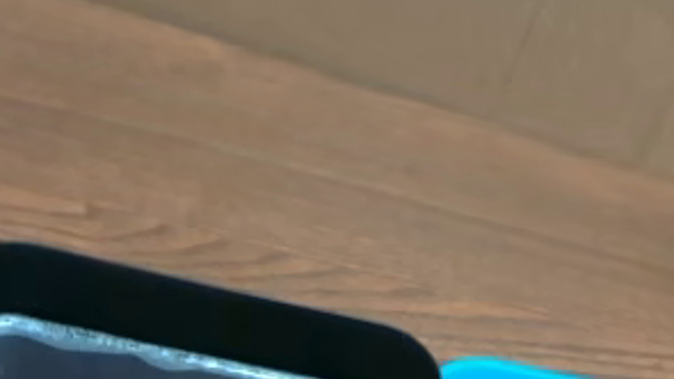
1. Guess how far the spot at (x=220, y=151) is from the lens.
46.9 cm
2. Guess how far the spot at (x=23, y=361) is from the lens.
29.2 cm
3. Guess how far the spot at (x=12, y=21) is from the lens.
52.9 cm
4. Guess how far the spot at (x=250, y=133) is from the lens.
49.7 cm
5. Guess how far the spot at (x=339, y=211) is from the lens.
44.8 cm
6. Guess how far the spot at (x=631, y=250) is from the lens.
51.4 cm
